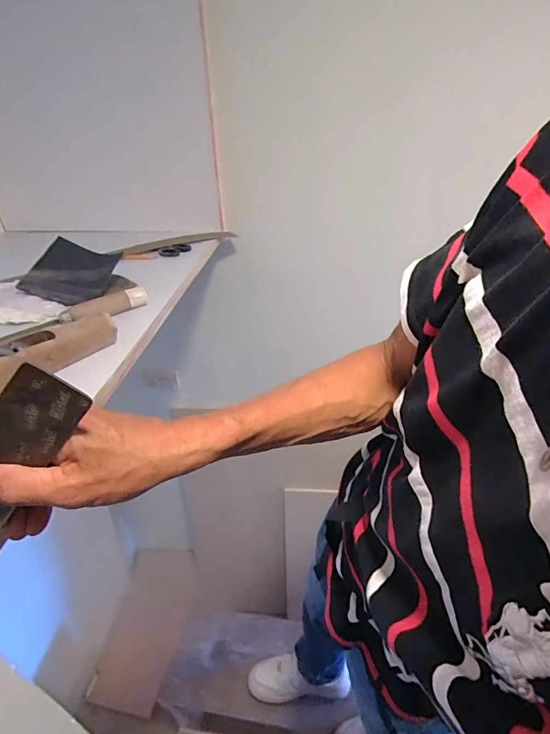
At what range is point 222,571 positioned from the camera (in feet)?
5.314

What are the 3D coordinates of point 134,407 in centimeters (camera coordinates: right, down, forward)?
(-44.3, 12.7, 120.7)

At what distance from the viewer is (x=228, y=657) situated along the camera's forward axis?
1.153 m

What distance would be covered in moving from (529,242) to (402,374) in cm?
16.8

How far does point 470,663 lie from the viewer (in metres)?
0.221

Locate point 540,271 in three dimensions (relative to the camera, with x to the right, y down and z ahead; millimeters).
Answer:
(130, -47, 188)

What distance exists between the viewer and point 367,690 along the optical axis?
77.6 centimetres

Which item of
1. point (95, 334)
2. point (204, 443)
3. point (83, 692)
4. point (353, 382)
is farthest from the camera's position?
point (83, 692)

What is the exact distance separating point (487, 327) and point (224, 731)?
160.0 centimetres

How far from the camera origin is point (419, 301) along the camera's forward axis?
0.314m

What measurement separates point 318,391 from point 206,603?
5.264 feet

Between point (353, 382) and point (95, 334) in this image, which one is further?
point (95, 334)

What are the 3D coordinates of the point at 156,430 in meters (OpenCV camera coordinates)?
(-0.080, 0.042, 0.258)

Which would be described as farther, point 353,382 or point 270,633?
point 270,633

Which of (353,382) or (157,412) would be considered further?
(157,412)

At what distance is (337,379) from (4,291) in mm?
584

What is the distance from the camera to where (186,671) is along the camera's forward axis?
1.127 m

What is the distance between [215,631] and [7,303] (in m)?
1.162

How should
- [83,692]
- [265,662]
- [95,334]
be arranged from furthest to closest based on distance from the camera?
[83,692] > [265,662] > [95,334]

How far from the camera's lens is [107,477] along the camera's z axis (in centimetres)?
23.4

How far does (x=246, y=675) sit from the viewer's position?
1120mm

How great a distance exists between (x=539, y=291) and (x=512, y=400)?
0.055 m

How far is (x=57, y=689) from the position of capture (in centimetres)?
137.5
